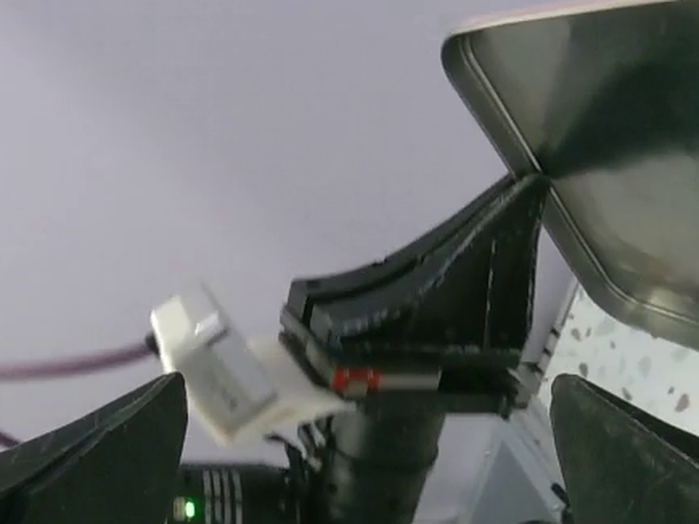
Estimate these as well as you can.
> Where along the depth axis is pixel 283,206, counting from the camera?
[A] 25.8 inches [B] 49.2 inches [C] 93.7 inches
A
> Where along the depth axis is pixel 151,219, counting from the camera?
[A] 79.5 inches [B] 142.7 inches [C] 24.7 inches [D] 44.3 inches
C
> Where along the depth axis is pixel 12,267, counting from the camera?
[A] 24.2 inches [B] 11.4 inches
A
